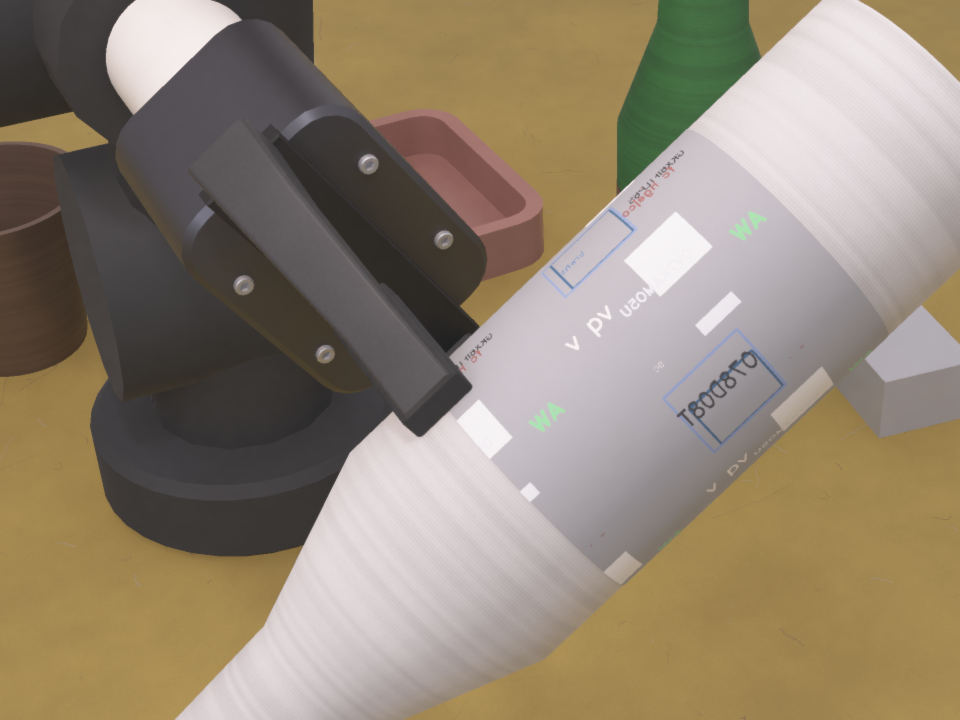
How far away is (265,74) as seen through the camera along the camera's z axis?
428mm

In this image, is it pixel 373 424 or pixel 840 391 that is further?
pixel 840 391

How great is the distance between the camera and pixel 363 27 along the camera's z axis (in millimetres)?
1039

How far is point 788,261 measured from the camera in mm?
336

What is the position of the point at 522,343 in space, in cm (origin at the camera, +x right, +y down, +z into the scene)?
(0.8, -0.3, 34.8)

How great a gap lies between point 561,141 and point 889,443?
0.288m

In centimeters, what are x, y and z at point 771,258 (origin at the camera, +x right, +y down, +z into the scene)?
(5.6, -2.0, 33.6)

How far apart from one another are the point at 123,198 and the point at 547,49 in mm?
454

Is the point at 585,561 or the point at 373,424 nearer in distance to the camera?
the point at 585,561

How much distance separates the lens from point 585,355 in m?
0.340

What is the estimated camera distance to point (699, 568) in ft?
2.108

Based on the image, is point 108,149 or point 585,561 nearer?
point 585,561

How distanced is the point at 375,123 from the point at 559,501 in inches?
22.44

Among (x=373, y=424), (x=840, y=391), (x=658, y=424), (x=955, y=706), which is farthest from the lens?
(x=840, y=391)

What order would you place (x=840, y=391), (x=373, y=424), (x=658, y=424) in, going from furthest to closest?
(x=840, y=391), (x=373, y=424), (x=658, y=424)

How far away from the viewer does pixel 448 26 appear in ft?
3.395

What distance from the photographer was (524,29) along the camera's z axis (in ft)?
3.368

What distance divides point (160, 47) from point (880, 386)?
0.329 metres

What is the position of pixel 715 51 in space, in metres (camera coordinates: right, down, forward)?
(0.081, -0.106, 0.598)

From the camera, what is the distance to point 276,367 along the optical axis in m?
0.642

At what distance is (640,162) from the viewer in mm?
621

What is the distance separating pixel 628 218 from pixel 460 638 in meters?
0.090

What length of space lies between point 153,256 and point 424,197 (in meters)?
0.183
